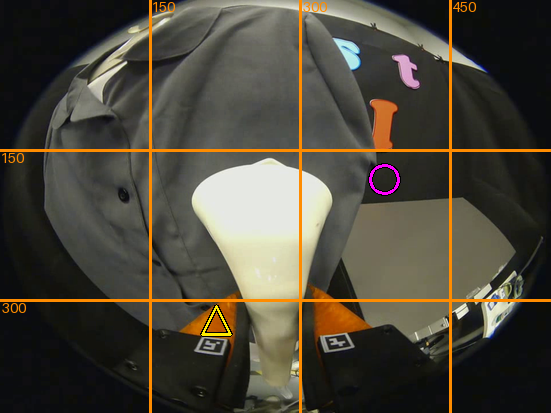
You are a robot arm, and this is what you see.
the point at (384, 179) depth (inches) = 35
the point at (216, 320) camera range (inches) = 3
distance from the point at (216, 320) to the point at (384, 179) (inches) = 41
